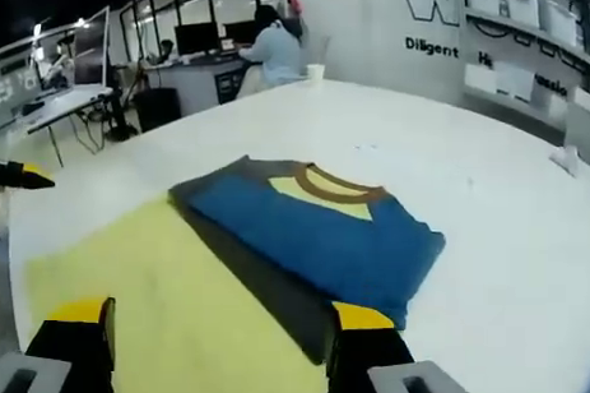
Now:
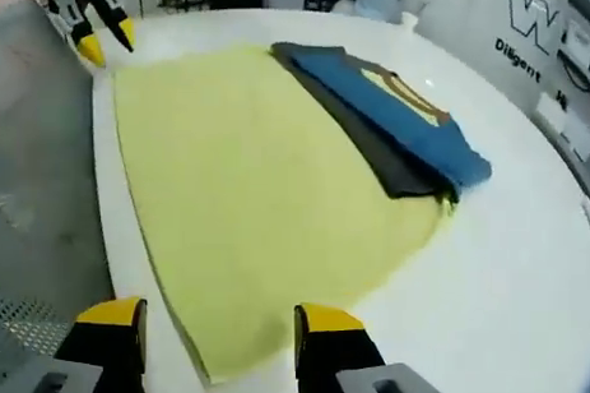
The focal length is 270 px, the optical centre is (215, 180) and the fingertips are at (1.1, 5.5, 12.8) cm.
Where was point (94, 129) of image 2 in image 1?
[18, 336]
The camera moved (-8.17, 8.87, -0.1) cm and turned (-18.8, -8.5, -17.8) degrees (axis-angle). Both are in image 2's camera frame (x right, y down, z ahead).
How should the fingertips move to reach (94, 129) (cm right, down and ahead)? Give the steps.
In image 1: (18, 336)
Lens distortion: too large to triangulate
Depth by eye ≈ 24.9 cm
Right of the camera ≈ -12.1 cm
Down from the camera ≈ -5.1 cm
From the fingertips = (right, down, depth) − fingertips = (-12.1, -5.1, 24.9) − (1.1, 5.5, 12.8) = (-13.2, -10.6, 12.1) cm
Would the fingertips close on that exact spot? no
